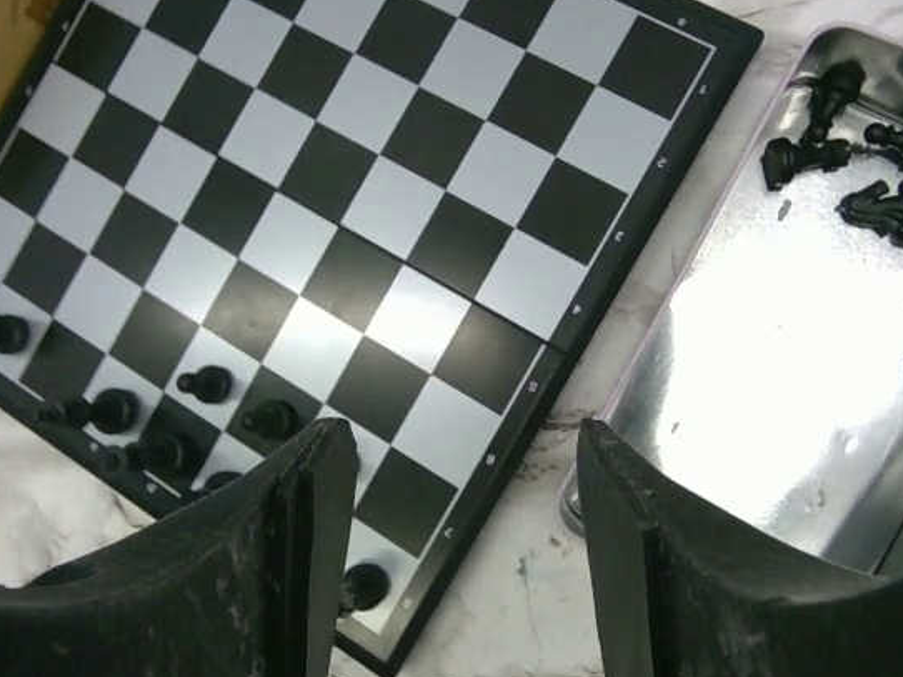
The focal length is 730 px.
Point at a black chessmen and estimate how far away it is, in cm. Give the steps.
Position in the image: (787, 159)
Edges: (762, 170), (844, 140)
Apparent span = √((844 - 762)² + (170 - 140)²) = 87 px
True span ≈ 3.0 cm
Distance from the camera = focal length · true span / apparent span = 730 · 3.0 / 87 = 25.2 cm
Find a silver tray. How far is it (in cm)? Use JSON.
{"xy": [772, 404], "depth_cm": 27.0}
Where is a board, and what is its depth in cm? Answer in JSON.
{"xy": [325, 179], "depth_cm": 29.2}
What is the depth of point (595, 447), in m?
0.124
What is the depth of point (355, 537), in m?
0.279
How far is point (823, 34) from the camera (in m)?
0.232
